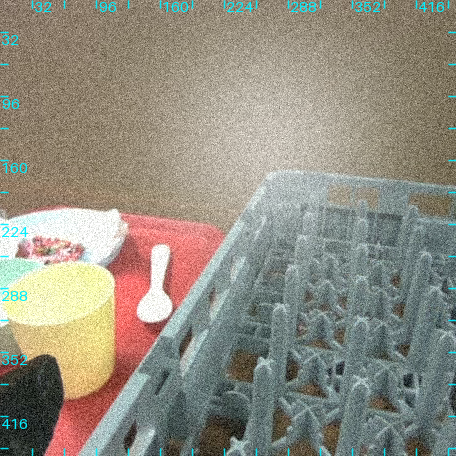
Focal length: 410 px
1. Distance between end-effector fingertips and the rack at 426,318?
251 mm.
